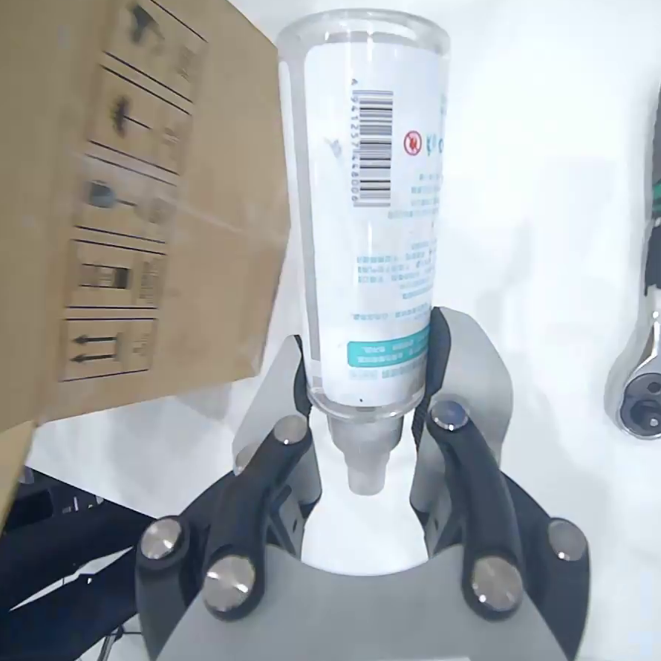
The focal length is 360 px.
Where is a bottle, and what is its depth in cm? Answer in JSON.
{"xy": [362, 78], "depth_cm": 6.7}
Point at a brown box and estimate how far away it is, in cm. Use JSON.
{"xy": [102, 200], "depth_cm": 16.0}
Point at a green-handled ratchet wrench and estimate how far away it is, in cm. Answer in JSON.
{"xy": [646, 405], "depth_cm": 17.9}
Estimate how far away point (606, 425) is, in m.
0.209
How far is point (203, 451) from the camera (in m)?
0.344
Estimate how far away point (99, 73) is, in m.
0.141
